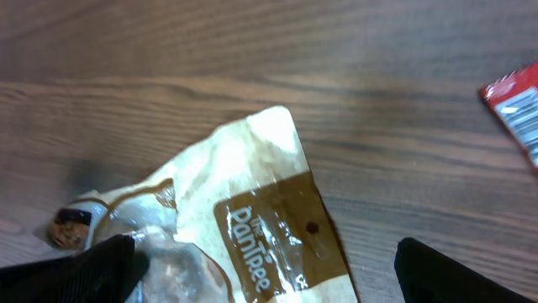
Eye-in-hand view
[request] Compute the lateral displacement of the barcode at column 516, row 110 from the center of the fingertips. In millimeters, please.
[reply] Right: 117 mm.
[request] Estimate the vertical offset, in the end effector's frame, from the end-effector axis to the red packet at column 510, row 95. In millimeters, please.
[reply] Up: 42 mm.
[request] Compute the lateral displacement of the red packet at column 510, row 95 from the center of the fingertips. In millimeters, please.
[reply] Right: 114 mm.
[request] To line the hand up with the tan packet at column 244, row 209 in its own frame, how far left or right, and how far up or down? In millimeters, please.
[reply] Left: 16 mm, down: 43 mm.
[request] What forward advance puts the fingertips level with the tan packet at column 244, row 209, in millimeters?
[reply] 81 mm.
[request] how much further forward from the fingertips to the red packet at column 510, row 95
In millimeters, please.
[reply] 55 mm.
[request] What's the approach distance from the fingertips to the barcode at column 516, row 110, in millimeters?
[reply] 52 mm.
